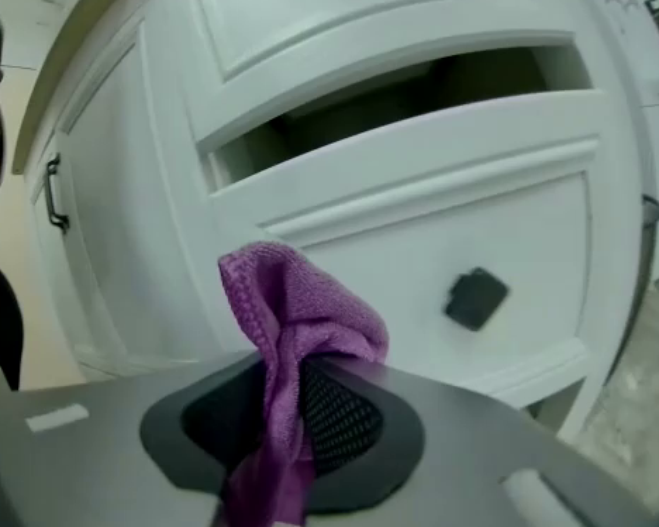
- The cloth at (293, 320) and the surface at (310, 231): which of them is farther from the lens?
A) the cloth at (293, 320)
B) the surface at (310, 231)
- B)
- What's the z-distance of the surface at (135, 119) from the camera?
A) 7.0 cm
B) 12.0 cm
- B)
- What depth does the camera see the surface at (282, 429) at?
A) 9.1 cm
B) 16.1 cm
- A)
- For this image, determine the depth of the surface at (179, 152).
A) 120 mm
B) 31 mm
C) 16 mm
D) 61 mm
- A)
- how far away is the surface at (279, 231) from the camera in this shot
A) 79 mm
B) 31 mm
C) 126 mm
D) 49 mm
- C)
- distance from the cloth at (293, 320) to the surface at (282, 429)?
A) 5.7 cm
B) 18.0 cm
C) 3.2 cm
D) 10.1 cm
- A)
